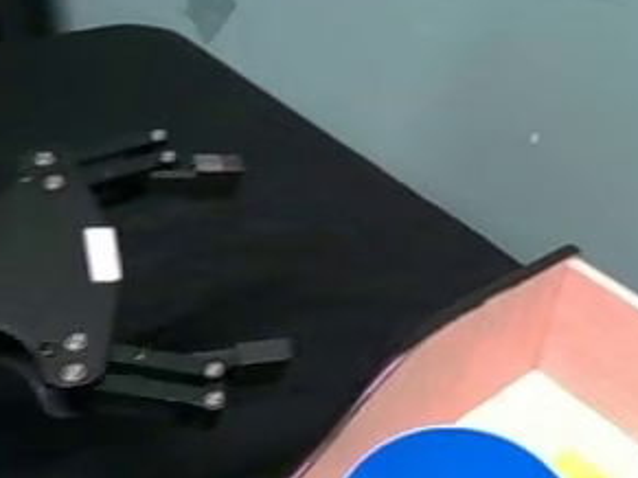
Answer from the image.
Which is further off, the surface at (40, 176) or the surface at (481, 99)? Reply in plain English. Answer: Given the surface at (40, 176) and the surface at (481, 99), the farther one from the lens is the surface at (481, 99).
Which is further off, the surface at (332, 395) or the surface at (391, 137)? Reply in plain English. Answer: Given the surface at (332, 395) and the surface at (391, 137), the farther one from the lens is the surface at (391, 137).
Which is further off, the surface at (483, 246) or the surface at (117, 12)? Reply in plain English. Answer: Given the surface at (483, 246) and the surface at (117, 12), the farther one from the lens is the surface at (117, 12).
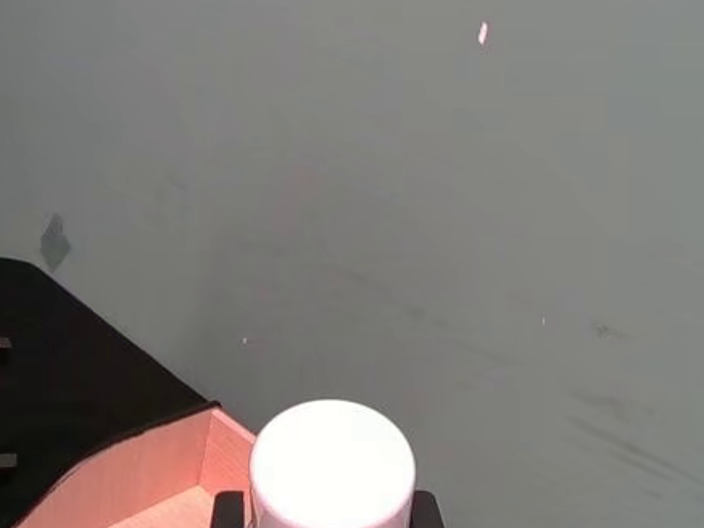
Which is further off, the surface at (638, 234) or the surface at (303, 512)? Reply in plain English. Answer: Given the surface at (638, 234) and the surface at (303, 512), the farther one from the lens is the surface at (638, 234).
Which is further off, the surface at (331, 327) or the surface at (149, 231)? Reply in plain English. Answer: Given the surface at (331, 327) and the surface at (149, 231), the farther one from the lens is the surface at (149, 231).
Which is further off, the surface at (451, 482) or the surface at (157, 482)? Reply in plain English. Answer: Given the surface at (451, 482) and the surface at (157, 482), the farther one from the lens is the surface at (451, 482).
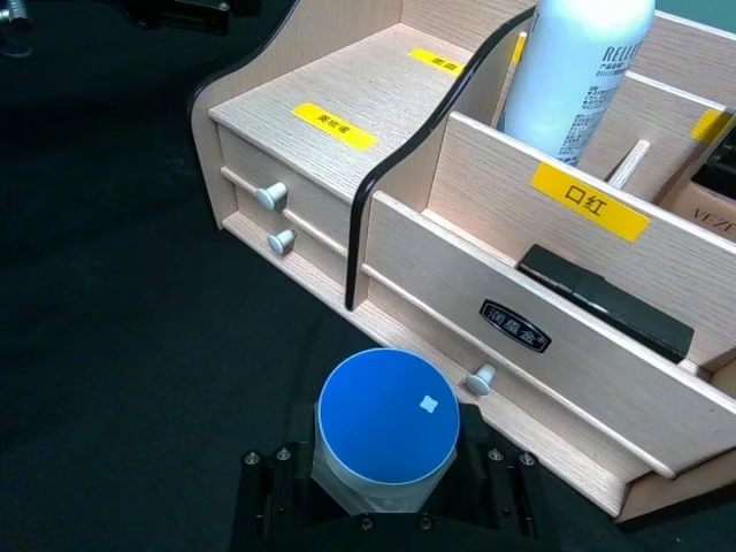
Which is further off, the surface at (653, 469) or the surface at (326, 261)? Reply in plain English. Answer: Given the surface at (653, 469) and the surface at (326, 261), the farther one from the lens is the surface at (326, 261).
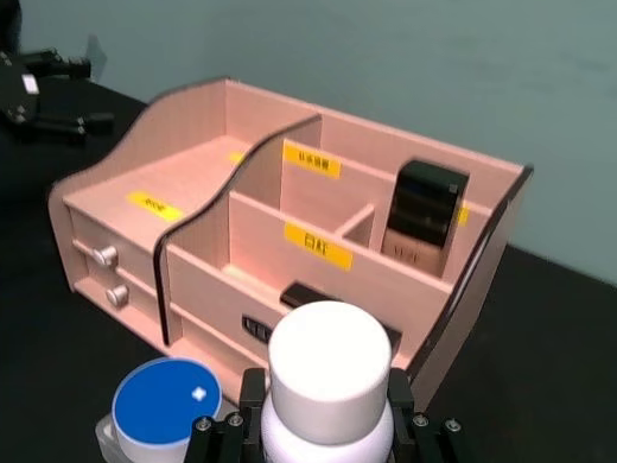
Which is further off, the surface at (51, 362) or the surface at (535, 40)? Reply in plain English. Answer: Given the surface at (51, 362) and the surface at (535, 40), the farther one from the lens is the surface at (535, 40).
